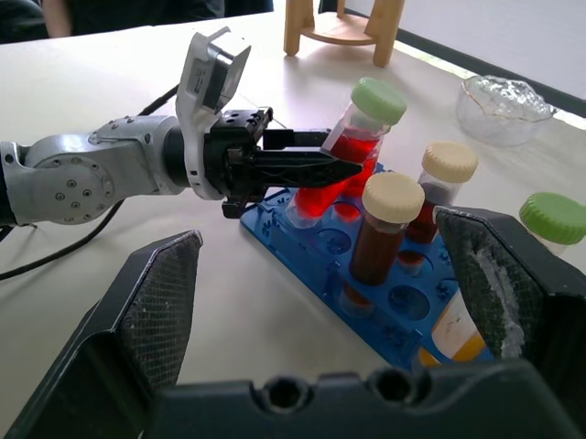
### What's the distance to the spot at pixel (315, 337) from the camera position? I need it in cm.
25.8 cm

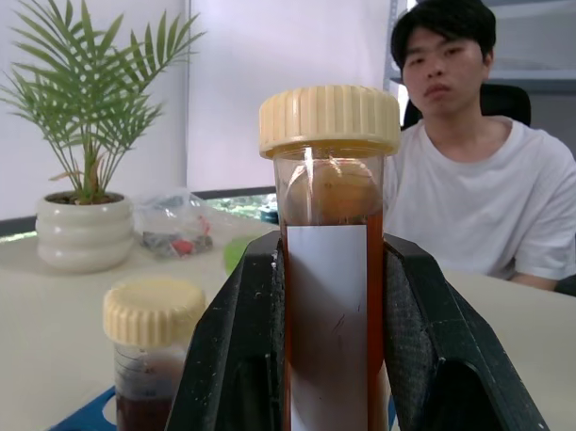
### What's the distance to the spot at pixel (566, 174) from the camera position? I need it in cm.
69.9 cm

